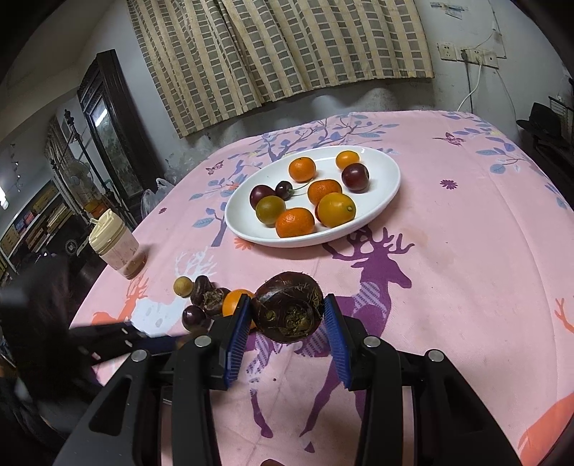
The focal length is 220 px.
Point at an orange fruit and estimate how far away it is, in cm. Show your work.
Location: (296, 222)
Edge pixels: (275, 225), (314, 219)
Size in pixels = √((314 − 275)² + (225 − 219)²) = 39 px
Actual size ≈ 4.2 cm
Depth = focal length × actual size ÷ size in pixels = 220 × 4.2 ÷ 39 = 23.7 cm
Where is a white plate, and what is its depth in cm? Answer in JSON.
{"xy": [242, 220], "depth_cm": 31.1}
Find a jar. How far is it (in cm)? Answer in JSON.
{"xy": [112, 241], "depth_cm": 29.5}
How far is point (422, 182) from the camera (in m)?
0.262
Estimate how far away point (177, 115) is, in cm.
105.2
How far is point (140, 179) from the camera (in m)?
1.320
